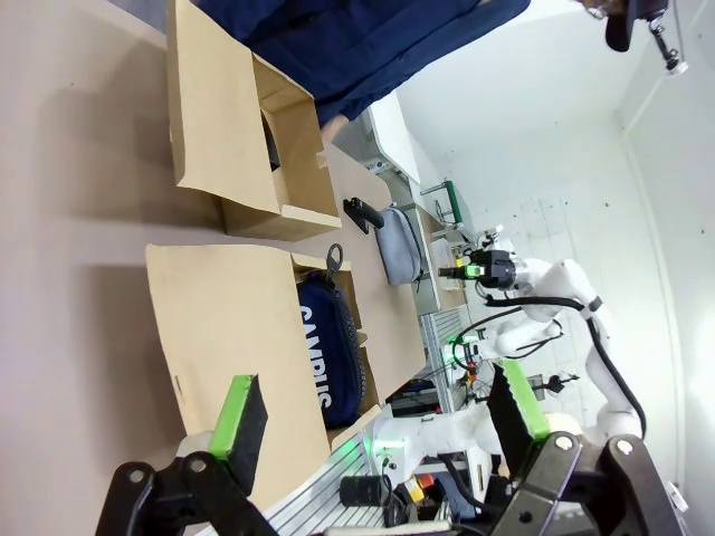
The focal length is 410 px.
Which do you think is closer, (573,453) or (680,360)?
(573,453)

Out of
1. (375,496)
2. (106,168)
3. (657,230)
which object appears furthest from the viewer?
(657,230)

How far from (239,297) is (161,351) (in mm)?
99

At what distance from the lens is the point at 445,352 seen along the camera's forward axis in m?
2.169

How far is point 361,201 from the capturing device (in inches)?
36.77

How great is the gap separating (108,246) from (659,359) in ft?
12.965

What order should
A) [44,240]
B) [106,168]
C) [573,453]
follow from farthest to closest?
[106,168] → [44,240] → [573,453]

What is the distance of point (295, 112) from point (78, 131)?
0.412 metres

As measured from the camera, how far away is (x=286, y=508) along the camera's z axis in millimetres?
661

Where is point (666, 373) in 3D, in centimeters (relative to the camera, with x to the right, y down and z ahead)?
(278.4, 89.7, 281.6)

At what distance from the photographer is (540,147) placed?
328.9 cm

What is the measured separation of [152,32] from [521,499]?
586 mm

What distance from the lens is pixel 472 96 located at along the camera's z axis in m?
2.745

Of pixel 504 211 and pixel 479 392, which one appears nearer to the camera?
pixel 479 392

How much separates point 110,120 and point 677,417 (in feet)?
14.030

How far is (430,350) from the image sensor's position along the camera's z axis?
7.129ft

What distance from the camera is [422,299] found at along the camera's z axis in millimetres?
2364

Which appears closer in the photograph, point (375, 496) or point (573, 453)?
point (573, 453)

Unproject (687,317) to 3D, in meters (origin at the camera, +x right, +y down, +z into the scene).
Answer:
(2.813, 0.373, 2.617)

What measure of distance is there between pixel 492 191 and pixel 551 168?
23.52 inches

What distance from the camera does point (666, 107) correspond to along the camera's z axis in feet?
7.728

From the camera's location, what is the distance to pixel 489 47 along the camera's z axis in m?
2.236

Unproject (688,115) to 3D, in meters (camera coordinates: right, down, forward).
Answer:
(2.478, -1.184, 2.119)
